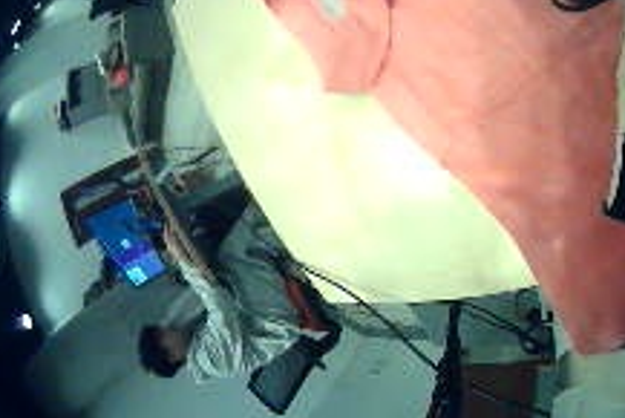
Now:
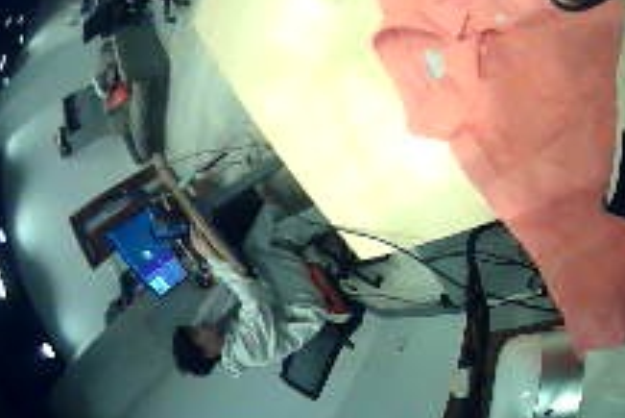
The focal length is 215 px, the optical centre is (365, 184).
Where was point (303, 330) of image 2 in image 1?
[273, 345]
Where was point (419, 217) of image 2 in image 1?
[395, 276]
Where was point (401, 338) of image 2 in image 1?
[380, 361]
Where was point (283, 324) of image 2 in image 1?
[252, 337]
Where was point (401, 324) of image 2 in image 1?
[382, 345]
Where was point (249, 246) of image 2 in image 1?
[223, 252]
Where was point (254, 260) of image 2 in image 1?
[227, 268]
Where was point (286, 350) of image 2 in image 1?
[254, 363]
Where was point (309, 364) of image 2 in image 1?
[279, 378]
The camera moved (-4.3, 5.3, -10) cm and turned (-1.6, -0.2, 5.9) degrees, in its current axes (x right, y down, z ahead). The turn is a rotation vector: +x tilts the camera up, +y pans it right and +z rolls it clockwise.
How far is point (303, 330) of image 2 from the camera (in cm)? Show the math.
Same point in image 1: (273, 345)
Lens distortion: too large to triangulate
Depth ≈ 100.7 cm
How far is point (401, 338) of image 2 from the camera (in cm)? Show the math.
Same point in image 1: (380, 361)
Lens distortion: too large to triangulate
Depth ≈ 157.2 cm
